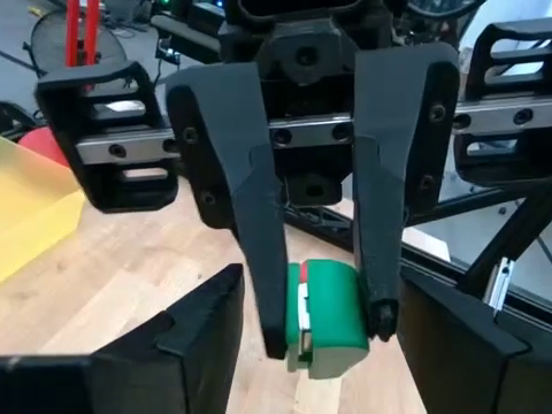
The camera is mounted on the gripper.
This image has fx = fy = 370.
- Say which is more distant from the camera: the point at x=174, y=335 or the point at x=278, y=116.
A: the point at x=278, y=116
B: the point at x=174, y=335
- A
- So how far away from us is the point at x=147, y=392 in this picture?
A: 8 millimetres
B: 14 millimetres
C: 26 millimetres
D: 47 millimetres
- D
- What is the direct line distance between the point at x=174, y=335 and the point at x=209, y=308?
A: 23 millimetres
B: 12 millimetres
C: 44 millimetres
- B
- What depth does the camera see the point at x=380, y=227 at?
A: 177 millimetres
B: 803 millimetres
C: 83 millimetres
D: 377 millimetres
- C
- State how much farther from the camera the point at x=281, y=389 is than the point at x=386, y=235.
A: 157 millimetres
B: 294 millimetres
- B
- Where along the depth axis is the point at x=209, y=308, counting from the camera?
A: 129 millimetres
B: 75 millimetres
- B
